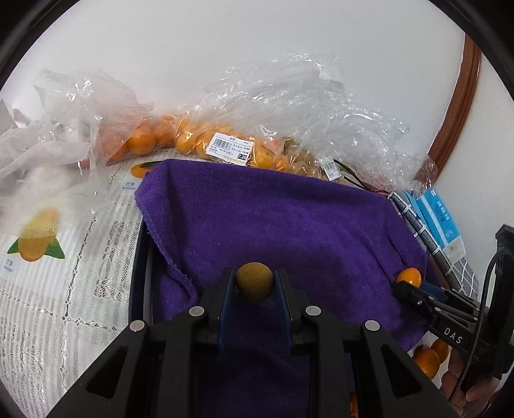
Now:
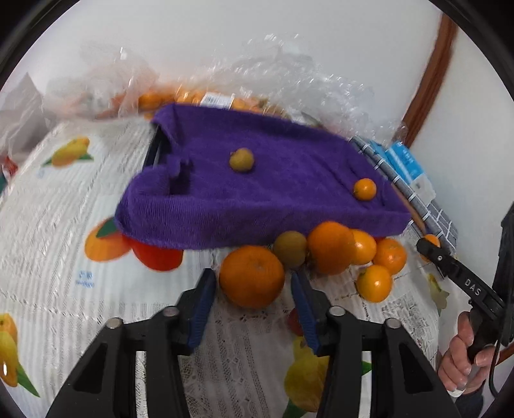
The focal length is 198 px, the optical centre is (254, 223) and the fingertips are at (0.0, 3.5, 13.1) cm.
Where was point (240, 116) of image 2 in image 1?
[263, 178]
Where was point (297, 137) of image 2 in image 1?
[333, 201]
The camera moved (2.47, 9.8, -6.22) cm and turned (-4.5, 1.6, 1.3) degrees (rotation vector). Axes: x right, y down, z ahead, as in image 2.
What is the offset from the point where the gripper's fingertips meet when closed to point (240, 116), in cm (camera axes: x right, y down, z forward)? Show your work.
Match in image 1: (263, 178)
Lens distortion: too large to triangulate
Estimated depth: about 26.8 cm
Right of the camera: about -2.1 cm
Down from the camera: about -16.1 cm
From the fingertips = (right, down, depth) - fingertips = (-2.1, -16.1, 26.8) - (0.0, 3.5, 13.1) = (-2.1, -19.6, 13.7) cm
Would closing now pinch that exact spot? no
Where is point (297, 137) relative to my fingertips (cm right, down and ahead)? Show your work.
Match in image 1: (333, 201)
Lens distortion: too large to triangulate
Estimated depth: about 31.2 cm
Right of the camera: about 7.4 cm
Down from the camera: about -14.8 cm
From the fingertips = (right, down, depth) - fingertips = (7.4, -14.8, 31.2) - (0.0, 3.5, 13.1) = (7.4, -18.3, 18.1) cm
Would closing now pinch that exact spot? no
